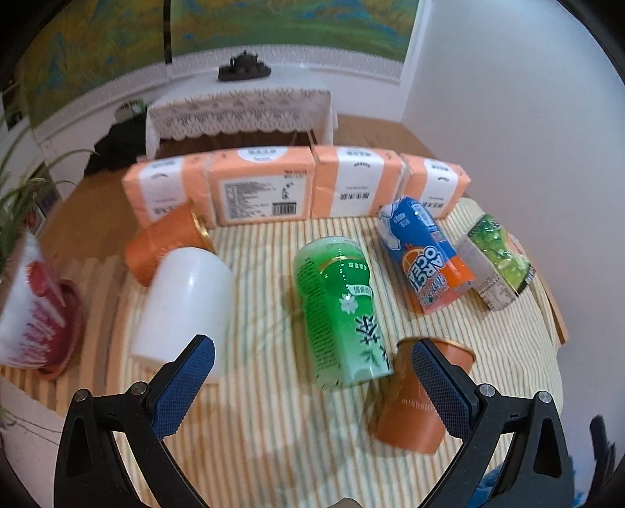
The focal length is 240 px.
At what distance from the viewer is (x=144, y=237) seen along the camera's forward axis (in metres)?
0.19

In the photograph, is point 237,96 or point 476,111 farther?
point 476,111

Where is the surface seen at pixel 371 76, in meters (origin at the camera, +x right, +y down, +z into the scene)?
(0.373, -1.242, 1.175)

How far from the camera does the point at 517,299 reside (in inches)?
10.48

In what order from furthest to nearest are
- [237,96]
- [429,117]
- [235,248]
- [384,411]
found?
[429,117]
[237,96]
[235,248]
[384,411]

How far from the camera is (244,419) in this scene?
0.17 metres

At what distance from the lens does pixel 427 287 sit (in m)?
0.21

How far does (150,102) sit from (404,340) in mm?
1795

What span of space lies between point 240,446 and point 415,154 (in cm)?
142.4

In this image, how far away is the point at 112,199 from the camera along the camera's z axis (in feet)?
2.36

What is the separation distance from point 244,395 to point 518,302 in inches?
15.06

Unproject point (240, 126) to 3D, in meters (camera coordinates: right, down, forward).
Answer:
(-0.281, -0.532, 0.774)

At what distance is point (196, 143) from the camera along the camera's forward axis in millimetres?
898

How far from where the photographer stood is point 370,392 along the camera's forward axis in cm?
19.3

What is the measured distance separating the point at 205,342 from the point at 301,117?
900 millimetres

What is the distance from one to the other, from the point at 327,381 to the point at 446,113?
1.46 m

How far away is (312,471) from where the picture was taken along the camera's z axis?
0.478ft

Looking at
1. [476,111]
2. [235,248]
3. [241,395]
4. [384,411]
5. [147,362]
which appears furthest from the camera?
[476,111]

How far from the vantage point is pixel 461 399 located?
61 mm

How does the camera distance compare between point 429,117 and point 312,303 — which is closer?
point 312,303

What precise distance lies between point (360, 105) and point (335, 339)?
1.69 meters

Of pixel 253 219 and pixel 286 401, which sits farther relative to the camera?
pixel 253 219

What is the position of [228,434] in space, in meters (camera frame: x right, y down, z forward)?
(-0.072, 0.142, 0.156)
